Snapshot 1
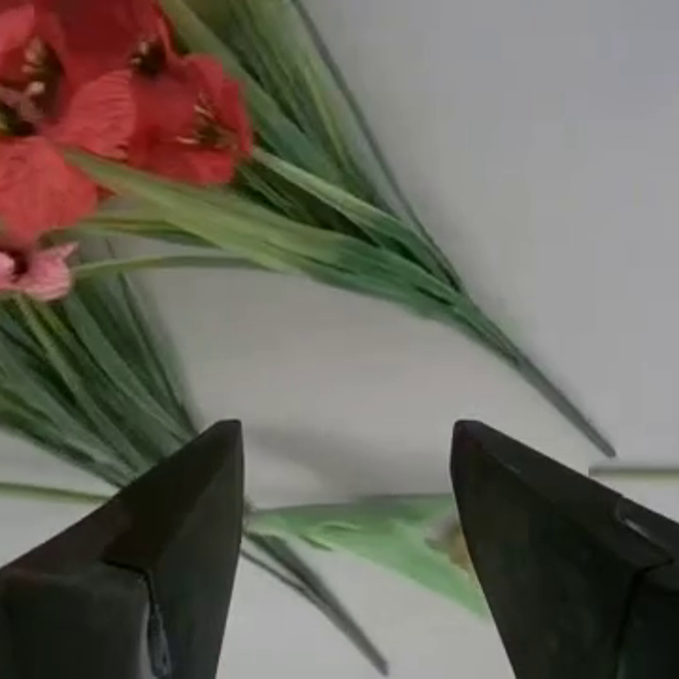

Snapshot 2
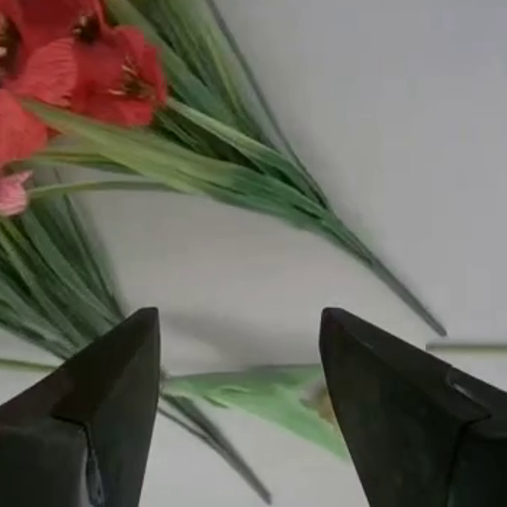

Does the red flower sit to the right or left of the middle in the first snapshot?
Left.
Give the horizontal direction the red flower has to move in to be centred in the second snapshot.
Right.
